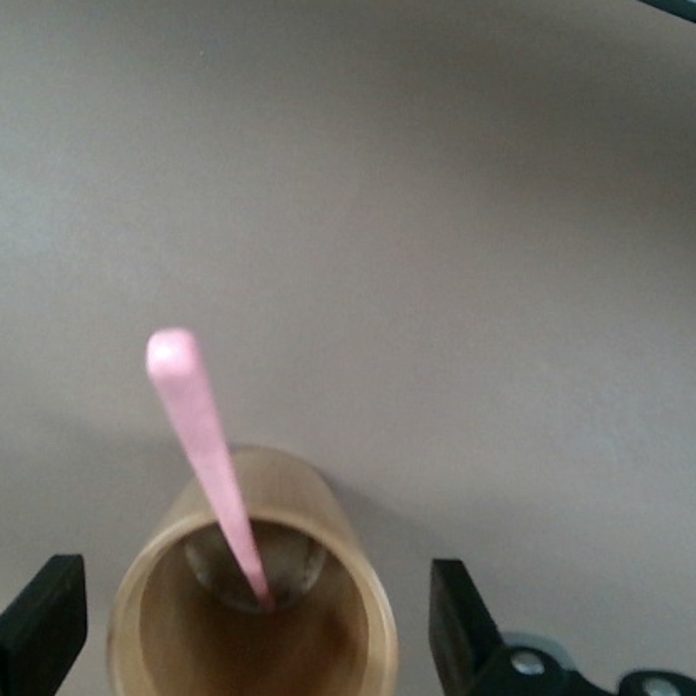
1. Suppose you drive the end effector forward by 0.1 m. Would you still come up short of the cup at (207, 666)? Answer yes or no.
no
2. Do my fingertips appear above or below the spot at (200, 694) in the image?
above
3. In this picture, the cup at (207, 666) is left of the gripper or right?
left
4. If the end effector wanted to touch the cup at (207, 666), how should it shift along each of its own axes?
left 0.024 m, then down 0.064 m, then forward 0.060 m
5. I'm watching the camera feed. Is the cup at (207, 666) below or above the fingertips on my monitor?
below
